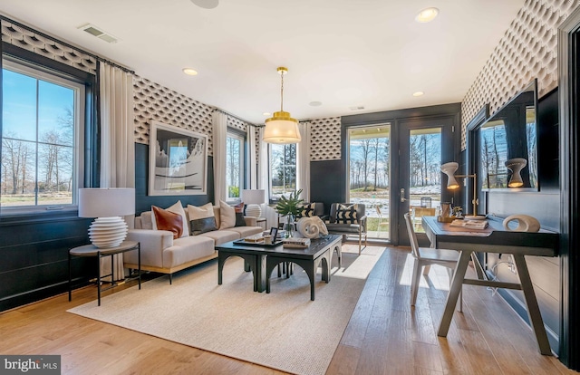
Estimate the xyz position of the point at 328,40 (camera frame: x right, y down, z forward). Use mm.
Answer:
(406, -1554, 2910)

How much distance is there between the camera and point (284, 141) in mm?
3797

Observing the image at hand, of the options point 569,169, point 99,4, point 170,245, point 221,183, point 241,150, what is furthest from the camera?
point 241,150

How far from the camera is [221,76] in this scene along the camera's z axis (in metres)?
3.88

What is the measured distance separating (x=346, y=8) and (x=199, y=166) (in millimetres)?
3525

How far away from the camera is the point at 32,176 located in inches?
112

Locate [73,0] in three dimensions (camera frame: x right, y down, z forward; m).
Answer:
(-1.81, -1.57, 2.31)

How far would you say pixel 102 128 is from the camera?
10.9ft

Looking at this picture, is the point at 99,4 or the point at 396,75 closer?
the point at 99,4

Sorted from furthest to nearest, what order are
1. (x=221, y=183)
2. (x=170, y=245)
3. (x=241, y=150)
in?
(x=241, y=150) > (x=221, y=183) > (x=170, y=245)

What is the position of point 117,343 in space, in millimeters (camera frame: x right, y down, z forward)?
(-1248, 1130, 1994)

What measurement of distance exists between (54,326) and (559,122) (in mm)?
4024

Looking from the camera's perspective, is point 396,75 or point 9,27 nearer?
point 9,27

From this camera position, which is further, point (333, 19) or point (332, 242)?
point (332, 242)

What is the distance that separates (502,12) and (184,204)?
4.67 m

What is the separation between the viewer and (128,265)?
3385mm

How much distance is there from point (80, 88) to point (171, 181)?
1.69 metres

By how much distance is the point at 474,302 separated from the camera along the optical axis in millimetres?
2725

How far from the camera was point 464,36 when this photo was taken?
284 centimetres

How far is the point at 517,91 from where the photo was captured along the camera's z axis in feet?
8.14

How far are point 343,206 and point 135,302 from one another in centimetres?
382

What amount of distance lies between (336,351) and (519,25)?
3.14 m

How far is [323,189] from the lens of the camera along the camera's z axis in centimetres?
609
